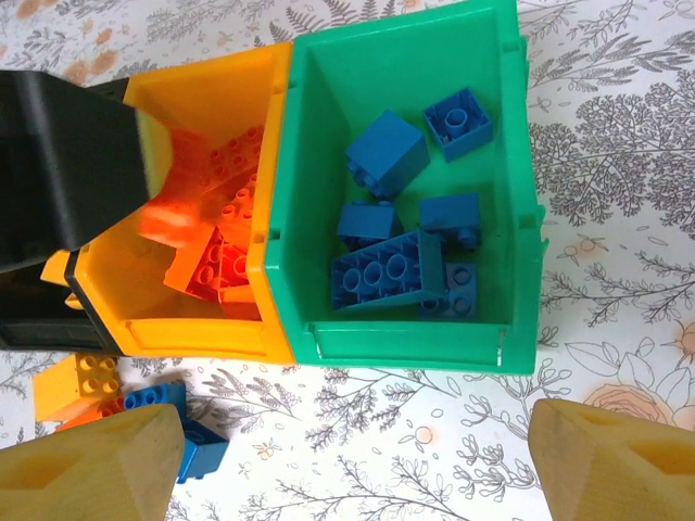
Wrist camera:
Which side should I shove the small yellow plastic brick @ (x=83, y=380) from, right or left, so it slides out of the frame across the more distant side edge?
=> left
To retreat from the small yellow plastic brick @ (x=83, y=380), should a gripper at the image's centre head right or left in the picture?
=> right
